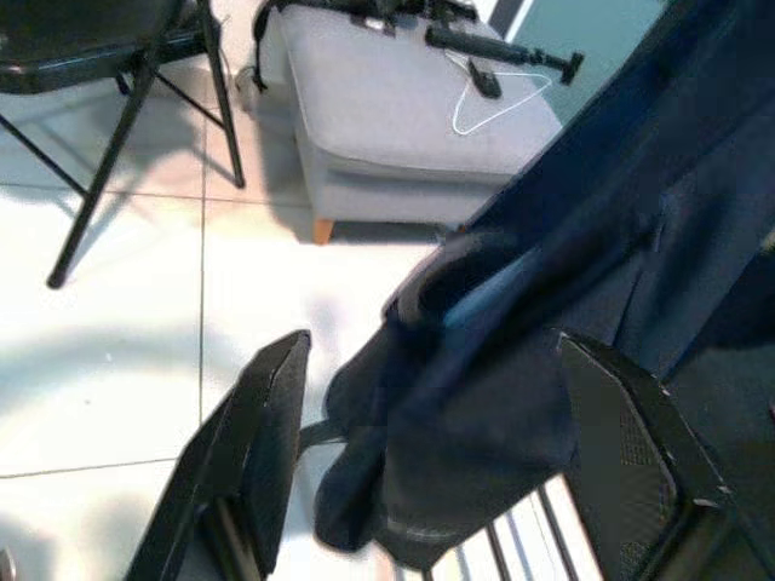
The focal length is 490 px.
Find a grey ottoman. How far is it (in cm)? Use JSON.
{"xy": [385, 157], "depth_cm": 76.0}
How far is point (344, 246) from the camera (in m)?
1.01
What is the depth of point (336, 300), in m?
0.94
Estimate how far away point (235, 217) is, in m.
0.97
